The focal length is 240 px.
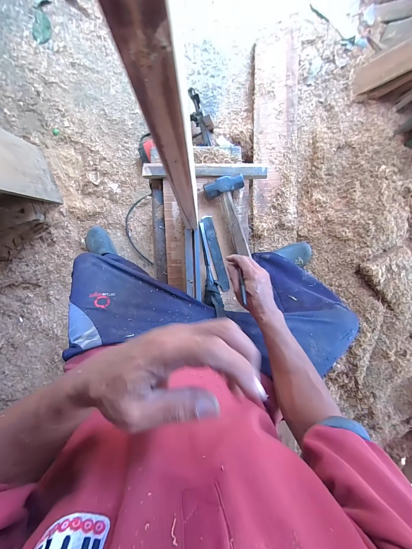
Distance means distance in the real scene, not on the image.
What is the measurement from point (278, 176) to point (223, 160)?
45.7cm

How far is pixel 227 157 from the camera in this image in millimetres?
680

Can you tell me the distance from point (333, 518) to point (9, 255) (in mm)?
1367

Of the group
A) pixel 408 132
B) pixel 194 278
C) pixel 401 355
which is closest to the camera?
pixel 194 278

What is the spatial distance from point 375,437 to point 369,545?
1.05 metres

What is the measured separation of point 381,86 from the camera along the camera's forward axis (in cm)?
108.0

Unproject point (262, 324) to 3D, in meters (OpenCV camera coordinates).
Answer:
(0.108, 0.095, 0.454)

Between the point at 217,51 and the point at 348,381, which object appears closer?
the point at 348,381

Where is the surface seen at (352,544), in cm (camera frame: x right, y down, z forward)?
(11.2, 20.8, 18.3)

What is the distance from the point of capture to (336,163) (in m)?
1.05

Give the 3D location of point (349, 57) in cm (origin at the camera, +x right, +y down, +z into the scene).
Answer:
(69.4, -105.0, 115.1)

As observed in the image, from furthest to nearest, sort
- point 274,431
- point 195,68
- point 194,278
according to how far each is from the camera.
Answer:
point 195,68 → point 194,278 → point 274,431

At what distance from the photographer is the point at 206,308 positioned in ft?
1.81

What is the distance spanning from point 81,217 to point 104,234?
14.9 cm

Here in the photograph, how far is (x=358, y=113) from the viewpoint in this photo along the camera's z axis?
3.728ft

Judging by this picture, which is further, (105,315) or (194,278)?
(194,278)

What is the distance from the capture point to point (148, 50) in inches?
4.62

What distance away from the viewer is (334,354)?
529 millimetres

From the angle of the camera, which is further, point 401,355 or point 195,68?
point 195,68

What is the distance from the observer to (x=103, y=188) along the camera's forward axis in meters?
1.11

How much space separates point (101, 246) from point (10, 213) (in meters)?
0.36

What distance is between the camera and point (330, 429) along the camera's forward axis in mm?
321

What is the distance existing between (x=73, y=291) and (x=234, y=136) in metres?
0.98
